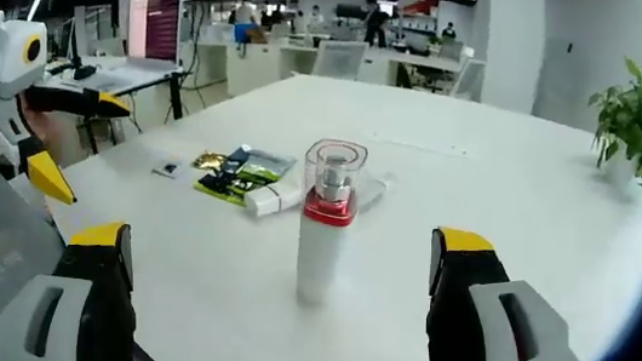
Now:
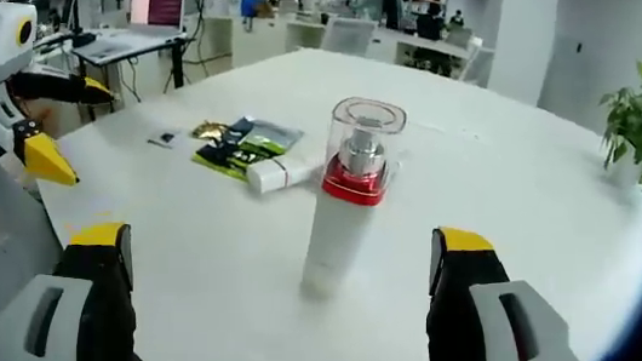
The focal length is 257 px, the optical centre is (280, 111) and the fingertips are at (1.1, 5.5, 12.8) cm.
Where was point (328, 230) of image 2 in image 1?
[312, 248]
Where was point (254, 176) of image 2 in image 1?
[251, 202]
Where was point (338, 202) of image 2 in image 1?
[318, 225]
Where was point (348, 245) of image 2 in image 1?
[329, 260]
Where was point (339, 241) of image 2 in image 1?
[322, 257]
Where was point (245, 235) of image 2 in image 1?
[244, 254]
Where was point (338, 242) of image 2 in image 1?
[321, 258]
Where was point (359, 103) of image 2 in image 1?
[329, 145]
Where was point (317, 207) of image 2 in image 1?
[301, 230]
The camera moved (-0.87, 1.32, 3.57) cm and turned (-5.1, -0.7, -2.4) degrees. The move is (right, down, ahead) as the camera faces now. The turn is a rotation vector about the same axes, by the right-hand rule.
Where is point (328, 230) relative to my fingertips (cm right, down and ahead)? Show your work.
Same point in image 1: (312, 248)
Lens distortion: too large to triangulate
Estimated depth ≈ 14.9 cm
Right of the camera ≈ 3.1 cm
Down from the camera ≈ 7.6 cm
From the fingertips = (right, down, depth) − fingertips = (3.1, 7.6, 14.9) − (1.1, 5.5, 12.8) = (2.0, 2.1, 2.1) cm
Between the fingers? no
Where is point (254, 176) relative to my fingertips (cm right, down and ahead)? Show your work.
Same point in image 1: (251, 202)
Lens distortion: small
Without the rotation = (251, 202) rotated by (5.1, 0.7, 2.4) degrees = (252, 176)
Shift in x = 252 − 254 = -2 px, too small to triangulate
Estimated depth ≈ 30.0 cm
Right of the camera ≈ -3.0 cm
Down from the camera ≈ 7.8 cm
From the fingertips = (right, down, depth) − fingertips = (-3.0, 7.8, 30.0) − (1.1, 5.5, 12.8) = (-4.1, 2.3, 17.2) cm
Between the fingers? no
